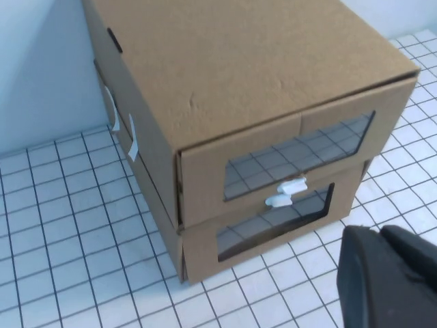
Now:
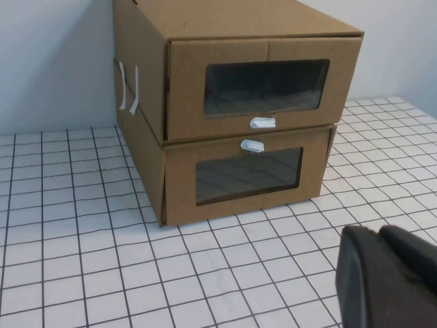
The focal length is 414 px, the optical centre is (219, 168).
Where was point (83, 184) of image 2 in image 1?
[89, 229]
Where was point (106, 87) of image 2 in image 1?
[92, 89]
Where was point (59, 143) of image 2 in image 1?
[50, 166]
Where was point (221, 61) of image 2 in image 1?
[244, 152]
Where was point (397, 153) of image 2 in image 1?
[430, 129]
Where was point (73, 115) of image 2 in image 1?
[59, 124]
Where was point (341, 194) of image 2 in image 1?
[371, 204]
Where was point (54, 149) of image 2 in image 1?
[47, 176]
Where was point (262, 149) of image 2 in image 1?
[290, 202]
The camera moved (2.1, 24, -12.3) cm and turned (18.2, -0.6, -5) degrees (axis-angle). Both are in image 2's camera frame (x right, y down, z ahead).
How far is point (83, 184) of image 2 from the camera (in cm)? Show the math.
In image 1: (89, 229)
Lens distortion: small
With the camera's turn undone = (89, 229) rotated by (-18.2, 0.6, 5) degrees = (70, 361)
Shift in y = 361 - 184 = 177 px
Pixels from centre = 361 - 168 = 193 px
Depth = (focal length * move down - pixels from centre * move ahead) / shift = (414 * 24 - 193 * (-12.3)) / 177 = (9936 - (-2373.9)) / 177 = 12309.9 / 177 = 69.5 cm
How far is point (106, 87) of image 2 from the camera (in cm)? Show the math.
In image 1: (92, 89)
Lens distortion: small
With the camera's turn undone = (92, 89) rotated by (-18.2, 0.6, 5) degrees = (100, 211)
Shift in y = 211 - 87 = 124 px
Pixels from centre = 211 - 168 = 43 px
Depth = (focal length * move down - pixels from centre * move ahead) / shift = (414 * 24 - 43 * (-12.3)) / 124 = (9936 - (-528.9)) / 124 = 10464.9 / 124 = 84.4 cm
